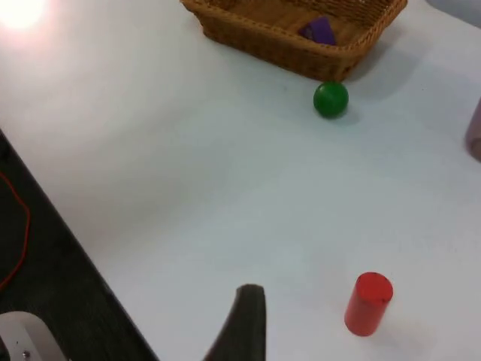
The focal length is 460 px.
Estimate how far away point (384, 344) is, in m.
0.396
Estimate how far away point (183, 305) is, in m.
0.422
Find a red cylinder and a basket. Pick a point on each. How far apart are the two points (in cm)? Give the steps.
Red cylinder: at (371, 296), depth ≈ 36.0 cm
Basket: at (261, 28), depth ≈ 61.5 cm
Offset across the image ≈ 31.1 cm
Depth offset = 61.5 - 36.0 = 25.5 cm
Distance = √(offset across the image² + depth offset²) = √(31.1² + 25.5²) = 40.2 cm
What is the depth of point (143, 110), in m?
0.608
